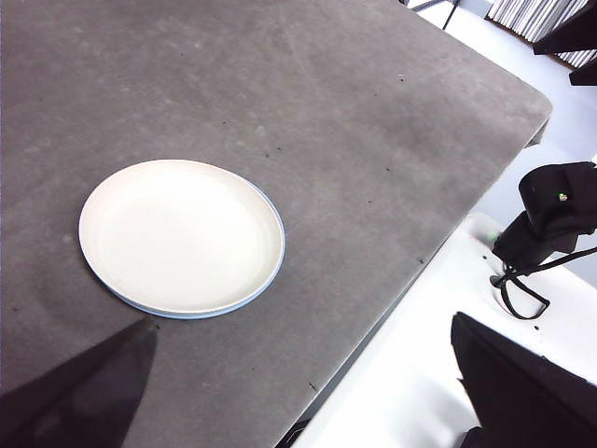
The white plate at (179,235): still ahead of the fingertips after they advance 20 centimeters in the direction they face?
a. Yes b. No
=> a.
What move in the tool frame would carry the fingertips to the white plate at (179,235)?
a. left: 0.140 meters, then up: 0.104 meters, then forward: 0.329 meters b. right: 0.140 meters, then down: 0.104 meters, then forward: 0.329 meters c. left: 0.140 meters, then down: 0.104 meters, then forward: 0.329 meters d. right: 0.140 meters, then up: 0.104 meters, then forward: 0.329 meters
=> c.
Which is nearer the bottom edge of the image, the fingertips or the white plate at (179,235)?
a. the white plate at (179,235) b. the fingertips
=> b.
